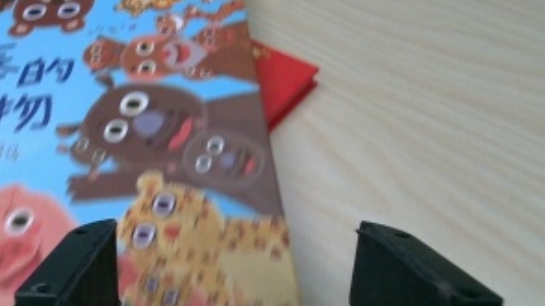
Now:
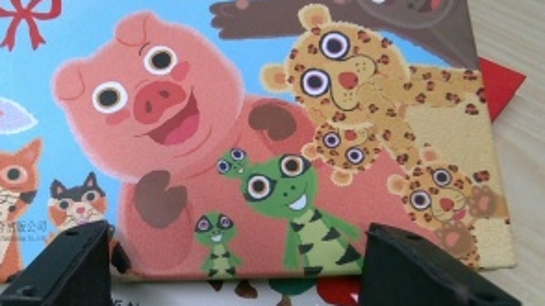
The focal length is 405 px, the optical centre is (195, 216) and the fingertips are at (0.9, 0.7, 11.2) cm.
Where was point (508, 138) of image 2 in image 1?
[307, 116]
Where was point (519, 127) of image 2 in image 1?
[318, 108]
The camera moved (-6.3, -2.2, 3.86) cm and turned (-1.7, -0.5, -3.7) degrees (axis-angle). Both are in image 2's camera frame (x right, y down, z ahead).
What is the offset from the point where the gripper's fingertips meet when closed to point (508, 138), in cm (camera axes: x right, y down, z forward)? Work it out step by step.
Same point in image 1: (307, 116)
Lens distortion: small
Corrected for the turn = (307, 116) rotated by (1.7, 0.5, 3.7) degrees = (318, 111)
Parallax in x = 318 − 508 = -190 px
Pixels from centre = 318 − 195 = 123 px
Depth = (focal length × move right − pixels from centre × move ahead) / parallax = (405 × (-6.3) − 123 × 3.86) / (-190) = (-2551.5 − 474.78) / (-190) = -3026.28 / (-190) = 15.9 cm
Right of the camera ≈ 12.5 cm
Down from the camera ≈ -3.1 cm
Offset = (right, down, depth) − fingertips = (12.5, -3.1, 15.9) − (0.9, 0.7, 11.2) = (11.6, -3.8, 4.7) cm
Is that point where the fingertips would close? no
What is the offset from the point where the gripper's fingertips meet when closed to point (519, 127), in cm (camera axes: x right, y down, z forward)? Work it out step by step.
Same point in image 1: (318, 108)
Lens distortion: small
Corrected for the turn = (318, 108) rotated by (1.7, 0.5, 3.7) degrees = (330, 103)
Parallax in x = 330 − 519 = -189 px
Pixels from centre = 330 − 195 = 135 px
Depth = (focal length × move right − pixels from centre × move ahead) / parallax = (405 × (-6.3) − 135 × 3.86) / (-189) = (-2551.5 − 521.1) / (-189) = -3072.6 / (-189) = 16.3 cm
Right of the camera = (x − centre x) × depth / focal length = (519 − 195) × 16.3 / 405 = 13.0 cm
Down from the camera = (y − centre y) × depth / focal length = (127 − 216) × 16.3 / 405 = -3.6 cm
Offset = (right, down, depth) − fingertips = (13.0, -3.6, 16.3) − (0.9, 0.7, 11.2) = (12.1, -4.3, 5.1) cm
Is that point where the fingertips would close? no
